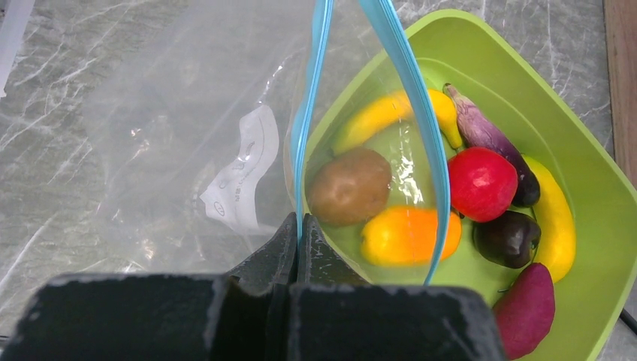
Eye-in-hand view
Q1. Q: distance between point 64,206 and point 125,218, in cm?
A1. 5.1

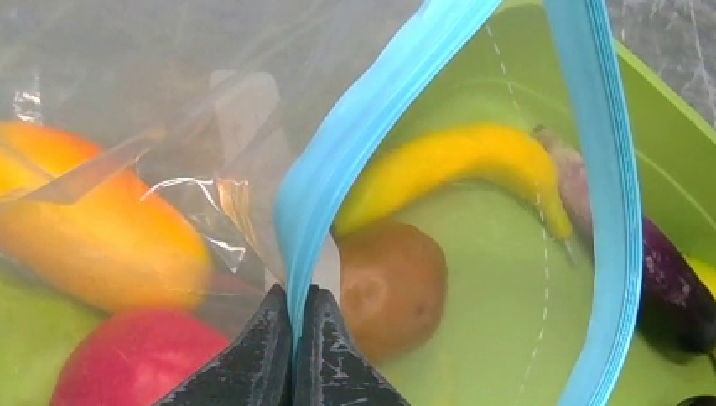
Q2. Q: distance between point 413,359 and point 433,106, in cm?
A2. 15.1

